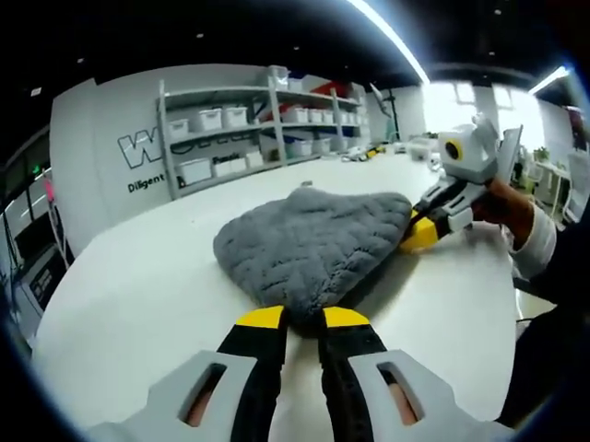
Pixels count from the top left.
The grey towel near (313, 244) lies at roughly 6.3 inches from the camera.
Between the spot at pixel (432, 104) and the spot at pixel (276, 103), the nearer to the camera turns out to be the spot at pixel (276, 103).
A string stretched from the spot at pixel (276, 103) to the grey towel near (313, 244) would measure 109.3 inches.
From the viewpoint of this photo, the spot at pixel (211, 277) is 8.6 inches away.
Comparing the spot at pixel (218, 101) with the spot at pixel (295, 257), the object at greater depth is the spot at pixel (218, 101).
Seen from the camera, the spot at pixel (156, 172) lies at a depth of 79.0 inches.
